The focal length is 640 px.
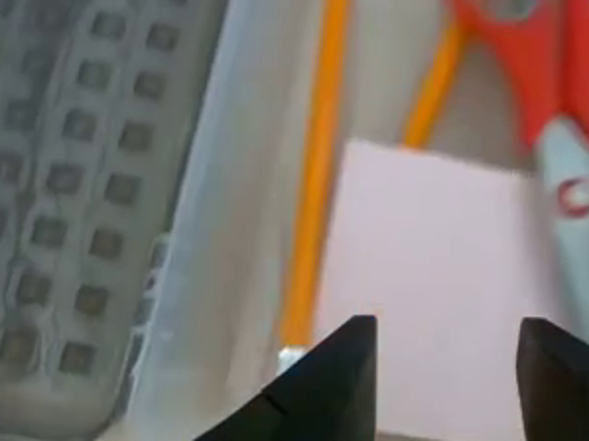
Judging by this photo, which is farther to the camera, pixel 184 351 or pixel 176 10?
pixel 176 10

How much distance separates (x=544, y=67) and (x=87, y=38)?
0.142m

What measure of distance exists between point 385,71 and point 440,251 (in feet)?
0.205

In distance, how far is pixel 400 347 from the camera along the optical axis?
160mm

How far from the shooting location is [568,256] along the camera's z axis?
6.46 inches

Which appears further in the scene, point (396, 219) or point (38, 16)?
point (38, 16)

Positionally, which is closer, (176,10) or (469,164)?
(469,164)

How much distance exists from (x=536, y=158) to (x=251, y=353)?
9.8 centimetres

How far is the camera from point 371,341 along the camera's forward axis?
9.3 centimetres

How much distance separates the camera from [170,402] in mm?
184

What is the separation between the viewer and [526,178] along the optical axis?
0.170m

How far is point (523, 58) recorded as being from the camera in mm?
176

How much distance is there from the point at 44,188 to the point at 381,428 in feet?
0.404

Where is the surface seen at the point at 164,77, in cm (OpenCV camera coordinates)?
(-3.9, -4.4, 20.7)

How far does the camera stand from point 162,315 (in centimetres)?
18.8

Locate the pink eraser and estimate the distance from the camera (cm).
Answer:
(426,298), 16.3 cm

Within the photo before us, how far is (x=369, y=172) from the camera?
17.2 cm

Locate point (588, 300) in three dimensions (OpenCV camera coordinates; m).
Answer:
(0.079, 0.021, 0.162)

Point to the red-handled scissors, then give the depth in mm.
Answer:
(564, 18), 177 mm
